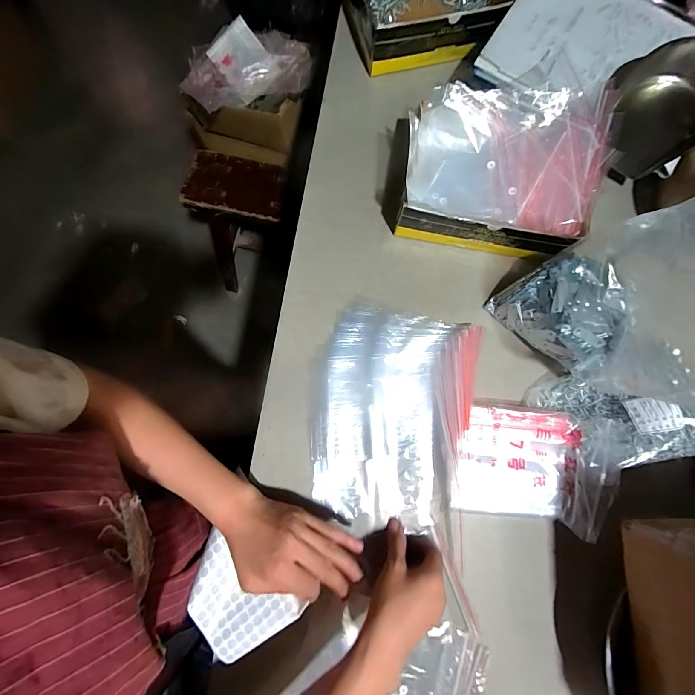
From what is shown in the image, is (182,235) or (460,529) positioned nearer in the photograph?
(460,529)

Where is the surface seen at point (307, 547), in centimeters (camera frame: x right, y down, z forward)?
(-4.5, 22.2, 37.0)

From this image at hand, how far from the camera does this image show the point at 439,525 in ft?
1.44

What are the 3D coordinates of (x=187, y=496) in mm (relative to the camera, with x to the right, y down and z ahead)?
(-184, 170, 378)

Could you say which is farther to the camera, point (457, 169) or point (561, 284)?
point (457, 169)

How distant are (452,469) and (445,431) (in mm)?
51

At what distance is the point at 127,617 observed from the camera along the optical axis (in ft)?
0.71

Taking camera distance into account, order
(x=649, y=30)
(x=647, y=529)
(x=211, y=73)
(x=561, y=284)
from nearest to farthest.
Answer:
(x=647, y=529) < (x=561, y=284) < (x=649, y=30) < (x=211, y=73)

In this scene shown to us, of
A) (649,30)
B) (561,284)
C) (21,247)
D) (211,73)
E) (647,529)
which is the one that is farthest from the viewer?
(21,247)

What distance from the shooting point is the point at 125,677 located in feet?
0.67

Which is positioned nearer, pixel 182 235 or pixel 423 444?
pixel 423 444

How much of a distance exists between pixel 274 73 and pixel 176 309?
2.993 feet

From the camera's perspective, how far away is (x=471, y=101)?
18.16 inches

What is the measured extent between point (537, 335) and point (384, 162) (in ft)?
1.16

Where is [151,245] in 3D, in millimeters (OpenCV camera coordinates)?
(-818, -424, 1357)

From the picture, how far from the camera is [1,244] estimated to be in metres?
1.29

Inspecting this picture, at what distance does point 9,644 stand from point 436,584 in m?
0.34

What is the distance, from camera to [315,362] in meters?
0.47

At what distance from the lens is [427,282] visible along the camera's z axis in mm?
500

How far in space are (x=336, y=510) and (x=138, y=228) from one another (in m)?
1.45

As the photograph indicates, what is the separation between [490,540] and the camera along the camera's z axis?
0.44 metres

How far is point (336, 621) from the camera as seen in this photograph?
426 millimetres

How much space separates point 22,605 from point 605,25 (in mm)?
870
